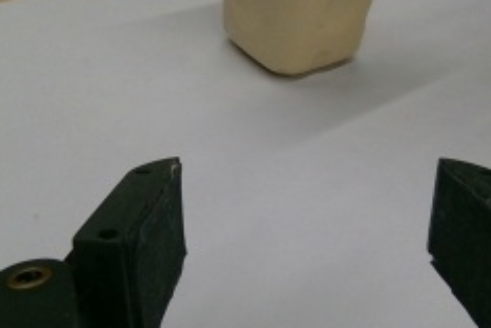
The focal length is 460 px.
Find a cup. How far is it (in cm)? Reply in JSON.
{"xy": [301, 5], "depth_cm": 26.5}
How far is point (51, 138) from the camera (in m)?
0.243
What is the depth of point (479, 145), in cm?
27.9
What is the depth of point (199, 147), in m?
0.251
